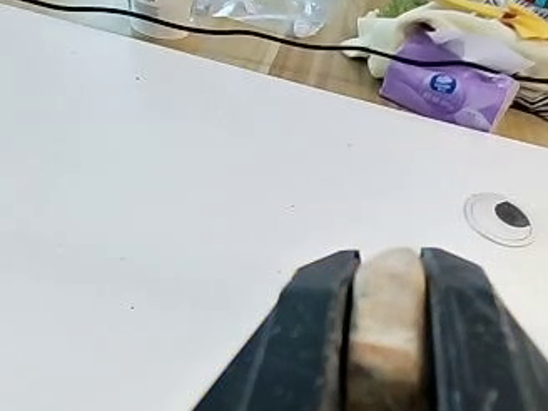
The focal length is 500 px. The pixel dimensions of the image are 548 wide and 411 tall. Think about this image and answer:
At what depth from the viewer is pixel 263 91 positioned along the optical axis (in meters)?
0.439

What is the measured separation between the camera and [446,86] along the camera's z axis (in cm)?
47.3

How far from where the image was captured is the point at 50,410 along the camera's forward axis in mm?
232

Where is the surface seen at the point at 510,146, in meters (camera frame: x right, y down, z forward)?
(0.217, -0.055, 0.436)

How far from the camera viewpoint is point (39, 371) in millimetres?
243

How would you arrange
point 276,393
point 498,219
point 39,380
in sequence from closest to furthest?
point 276,393 → point 39,380 → point 498,219

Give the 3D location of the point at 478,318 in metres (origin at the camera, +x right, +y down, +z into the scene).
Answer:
(0.028, 0.016, 0.065)

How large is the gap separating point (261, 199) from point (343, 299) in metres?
0.268

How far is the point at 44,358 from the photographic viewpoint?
24.9 cm

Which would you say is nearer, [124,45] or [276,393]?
[276,393]

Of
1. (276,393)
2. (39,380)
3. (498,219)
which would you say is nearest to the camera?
(276,393)

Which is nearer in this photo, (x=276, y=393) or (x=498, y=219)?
(x=276, y=393)

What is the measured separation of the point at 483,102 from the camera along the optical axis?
466 mm

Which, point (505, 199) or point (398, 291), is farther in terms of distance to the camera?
point (505, 199)

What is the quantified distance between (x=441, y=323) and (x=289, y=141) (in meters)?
0.334

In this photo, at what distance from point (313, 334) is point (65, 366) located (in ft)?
0.686

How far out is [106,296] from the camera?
276 mm

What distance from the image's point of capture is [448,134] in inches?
17.06

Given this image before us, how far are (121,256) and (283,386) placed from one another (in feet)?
0.816

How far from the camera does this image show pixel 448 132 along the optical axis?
1.429ft

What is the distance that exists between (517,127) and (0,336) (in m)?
0.467

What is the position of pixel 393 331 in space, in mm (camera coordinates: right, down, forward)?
(17, 18, 68)

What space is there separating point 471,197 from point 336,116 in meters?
0.134
